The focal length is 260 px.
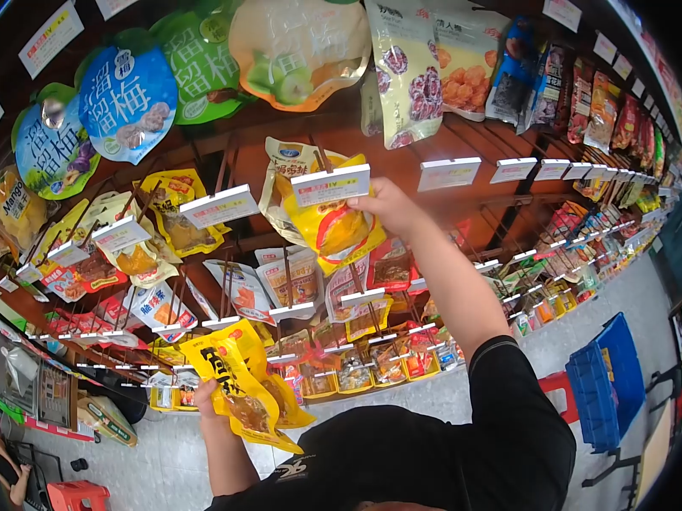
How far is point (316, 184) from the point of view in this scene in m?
0.264

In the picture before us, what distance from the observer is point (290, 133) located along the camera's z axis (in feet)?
1.372

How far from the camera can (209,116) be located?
0.259 m

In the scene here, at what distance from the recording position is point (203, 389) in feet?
1.131

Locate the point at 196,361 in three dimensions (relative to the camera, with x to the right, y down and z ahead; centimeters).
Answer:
(-23.7, 17.7, 36.3)

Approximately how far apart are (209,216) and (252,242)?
13.76 inches

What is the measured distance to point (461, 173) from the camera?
0.293 m

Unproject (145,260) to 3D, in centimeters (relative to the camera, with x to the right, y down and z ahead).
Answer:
(-37.5, 0.7, 40.6)

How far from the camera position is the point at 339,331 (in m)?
0.926

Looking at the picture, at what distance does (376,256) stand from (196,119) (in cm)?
51.2

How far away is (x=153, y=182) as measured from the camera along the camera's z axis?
364mm

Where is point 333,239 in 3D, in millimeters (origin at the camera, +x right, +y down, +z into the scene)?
(-12, -25, 415)

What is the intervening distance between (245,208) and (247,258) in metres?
0.369

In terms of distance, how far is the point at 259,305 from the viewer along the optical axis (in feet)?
2.251

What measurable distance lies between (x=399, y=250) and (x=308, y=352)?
0.508 meters

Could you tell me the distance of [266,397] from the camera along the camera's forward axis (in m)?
0.303

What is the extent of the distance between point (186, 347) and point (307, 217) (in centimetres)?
28.7

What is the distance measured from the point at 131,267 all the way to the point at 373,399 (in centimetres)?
138.4
